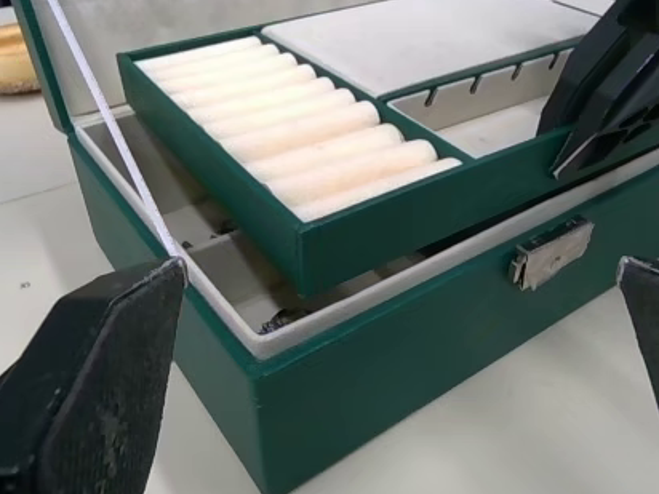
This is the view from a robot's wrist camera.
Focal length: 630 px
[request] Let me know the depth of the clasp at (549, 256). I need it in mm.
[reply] Somewhere near 210 mm.
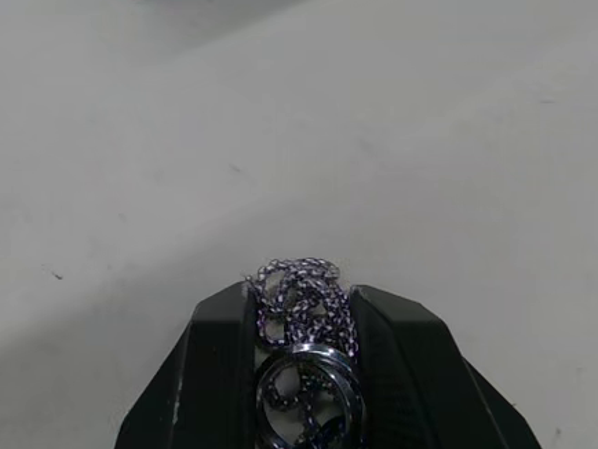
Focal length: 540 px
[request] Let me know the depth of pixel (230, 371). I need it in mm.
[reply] Somewhere near 68 mm.
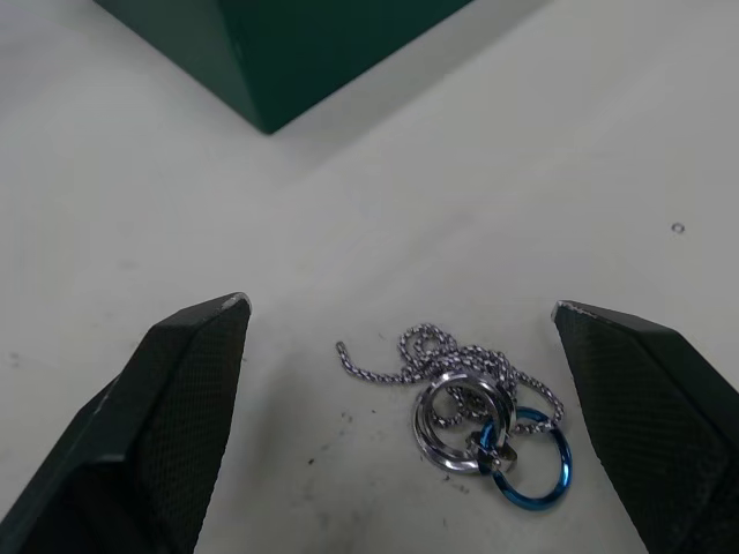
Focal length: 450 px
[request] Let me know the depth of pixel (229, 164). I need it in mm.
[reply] Somewhere near 154 mm.
